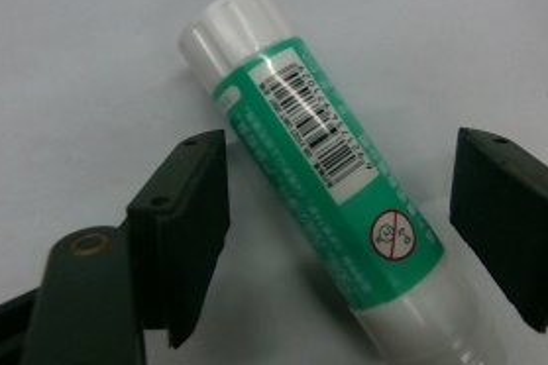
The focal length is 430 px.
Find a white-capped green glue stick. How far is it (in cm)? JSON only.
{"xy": [374, 240], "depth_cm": 8.4}
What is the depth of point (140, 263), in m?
0.06
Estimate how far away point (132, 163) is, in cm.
10.3
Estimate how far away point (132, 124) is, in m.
0.10
